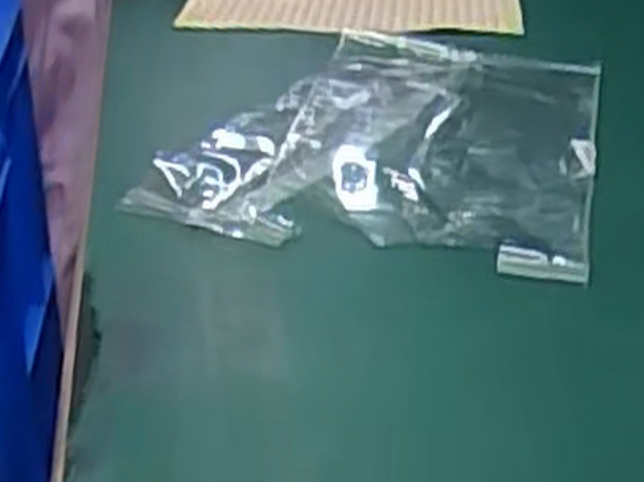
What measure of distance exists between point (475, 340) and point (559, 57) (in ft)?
0.844

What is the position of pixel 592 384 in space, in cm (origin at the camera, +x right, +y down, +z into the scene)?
(8.0, 4.3, 35.1)

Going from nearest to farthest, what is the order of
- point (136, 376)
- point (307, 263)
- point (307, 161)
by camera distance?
point (136, 376) < point (307, 263) < point (307, 161)

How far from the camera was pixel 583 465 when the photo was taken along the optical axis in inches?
12.47

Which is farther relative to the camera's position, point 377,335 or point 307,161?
point 307,161

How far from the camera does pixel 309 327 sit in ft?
1.244

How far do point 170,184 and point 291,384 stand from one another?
13.4cm

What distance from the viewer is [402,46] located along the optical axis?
1.931ft

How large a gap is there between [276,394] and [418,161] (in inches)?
6.75

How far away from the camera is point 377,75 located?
560 millimetres

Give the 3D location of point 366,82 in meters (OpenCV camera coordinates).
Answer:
(0.020, -0.073, 0.558)

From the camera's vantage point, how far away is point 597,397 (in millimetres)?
346

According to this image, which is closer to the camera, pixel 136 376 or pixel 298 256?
pixel 136 376

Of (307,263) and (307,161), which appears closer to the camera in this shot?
(307,263)

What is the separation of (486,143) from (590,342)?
0.506 feet

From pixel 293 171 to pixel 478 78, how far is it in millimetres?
132

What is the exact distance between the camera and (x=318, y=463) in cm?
31.7

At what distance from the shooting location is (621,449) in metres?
0.325

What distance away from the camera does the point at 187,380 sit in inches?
13.84

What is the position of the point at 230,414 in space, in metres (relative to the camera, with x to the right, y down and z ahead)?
(-0.026, 0.050, 0.337)

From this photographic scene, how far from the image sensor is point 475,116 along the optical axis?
52.6 cm

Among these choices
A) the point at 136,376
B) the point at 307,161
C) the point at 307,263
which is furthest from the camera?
the point at 307,161

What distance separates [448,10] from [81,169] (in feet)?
1.072
